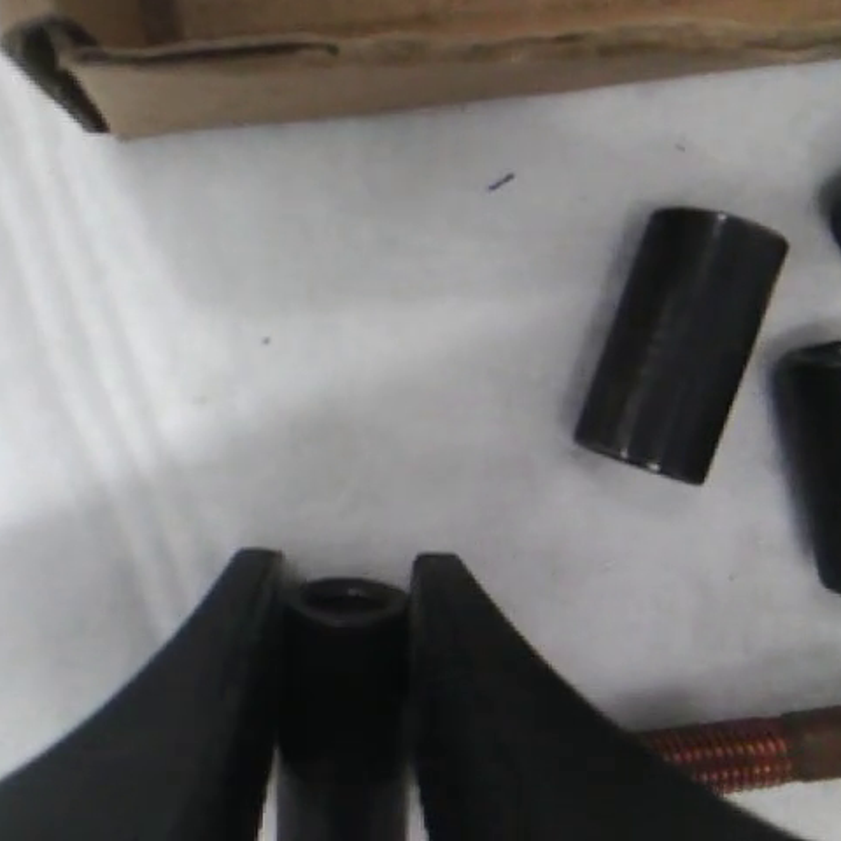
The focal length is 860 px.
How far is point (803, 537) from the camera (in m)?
0.129
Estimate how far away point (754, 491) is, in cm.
12.8
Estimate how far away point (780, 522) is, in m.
0.129
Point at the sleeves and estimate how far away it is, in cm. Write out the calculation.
Position in the image: (684, 344)
Edges: (636, 465), (725, 214)
Size in the image = sqrt((725 - 636)**2 + (465 - 214)**2) = 266 px
True size ~ 3.4 cm
Distance from the camera = focal length * true size / size in the image = 860 * 3.4 / 266 = 11.0 cm
